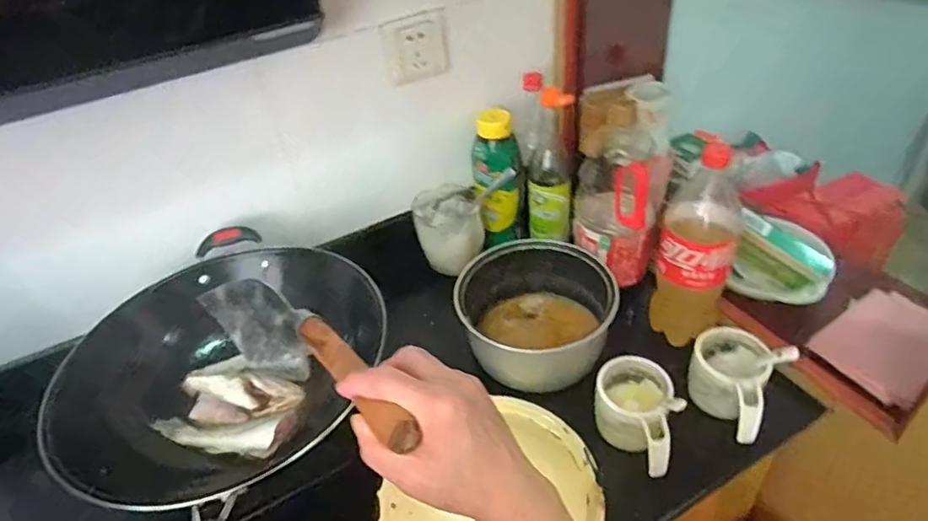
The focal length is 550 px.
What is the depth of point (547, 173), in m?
0.792
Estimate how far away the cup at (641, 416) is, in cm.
63.6
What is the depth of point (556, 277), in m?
0.696
